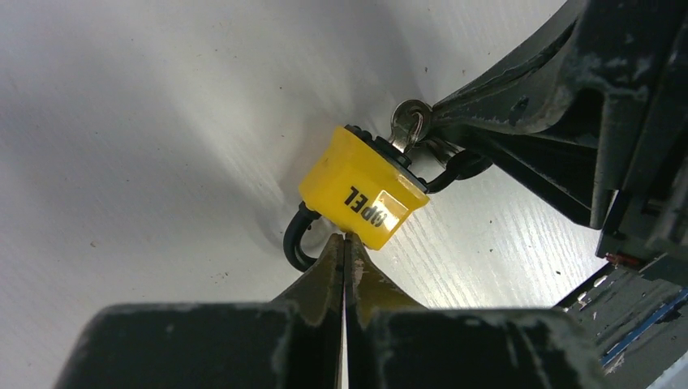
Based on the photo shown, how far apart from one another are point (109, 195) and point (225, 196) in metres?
0.044

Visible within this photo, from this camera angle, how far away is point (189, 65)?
0.454 ft

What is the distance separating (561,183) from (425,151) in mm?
69

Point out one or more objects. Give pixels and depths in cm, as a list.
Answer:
- yellow padlock [361, 186]: 13.8 cm
- silver key [408, 121]: 15.6 cm

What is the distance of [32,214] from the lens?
13.3 cm

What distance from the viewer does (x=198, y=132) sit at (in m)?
0.144

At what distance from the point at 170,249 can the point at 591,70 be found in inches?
6.13

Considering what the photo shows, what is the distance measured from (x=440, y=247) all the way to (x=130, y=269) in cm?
14.8

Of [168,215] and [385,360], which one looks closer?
[385,360]

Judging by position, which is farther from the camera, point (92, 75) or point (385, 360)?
point (92, 75)

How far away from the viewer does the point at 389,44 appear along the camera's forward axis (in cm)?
15.9

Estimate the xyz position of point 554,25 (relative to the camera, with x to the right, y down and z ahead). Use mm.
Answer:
(56, -46, 94)

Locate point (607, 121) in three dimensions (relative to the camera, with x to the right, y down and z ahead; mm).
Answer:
(43, -12, 58)

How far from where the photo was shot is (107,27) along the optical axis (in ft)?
0.421

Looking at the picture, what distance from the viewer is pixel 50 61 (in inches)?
4.95

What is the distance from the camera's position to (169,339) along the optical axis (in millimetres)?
32

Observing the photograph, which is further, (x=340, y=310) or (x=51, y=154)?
(x=51, y=154)

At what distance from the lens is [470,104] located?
0.127 meters
